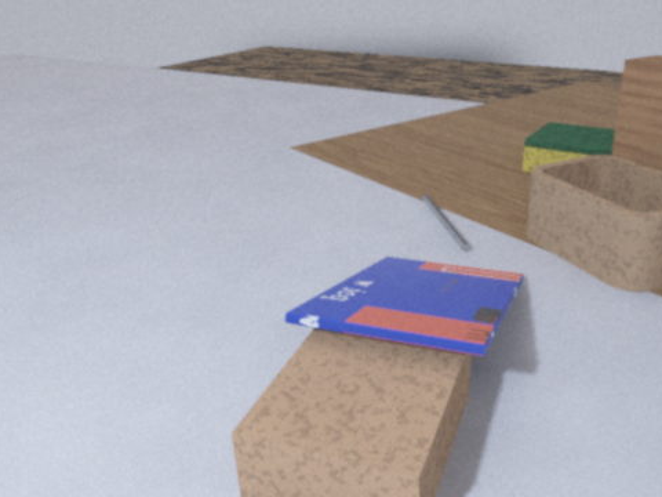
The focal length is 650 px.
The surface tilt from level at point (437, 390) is 0 deg.
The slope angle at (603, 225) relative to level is 90 deg.
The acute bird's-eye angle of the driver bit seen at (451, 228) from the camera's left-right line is 82 deg.
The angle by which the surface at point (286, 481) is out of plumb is 0 deg.
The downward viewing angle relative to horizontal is 25 deg.
